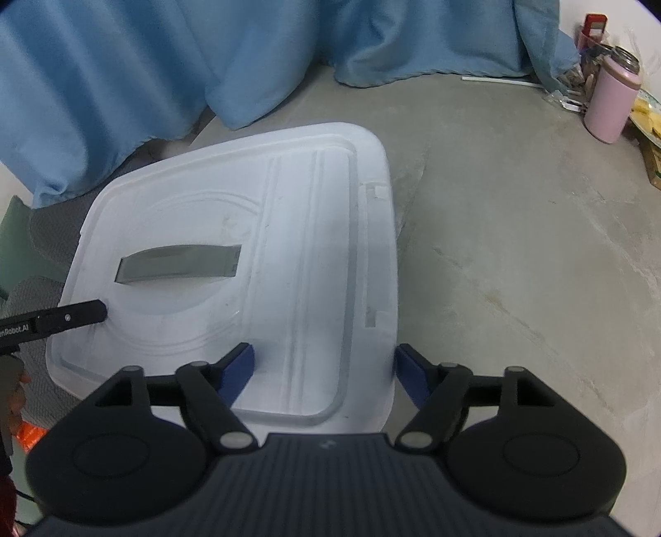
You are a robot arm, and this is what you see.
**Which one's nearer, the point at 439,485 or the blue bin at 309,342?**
Blue bin not found

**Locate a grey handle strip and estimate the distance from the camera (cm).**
178,264, 18 centimeters

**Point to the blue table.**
Not found

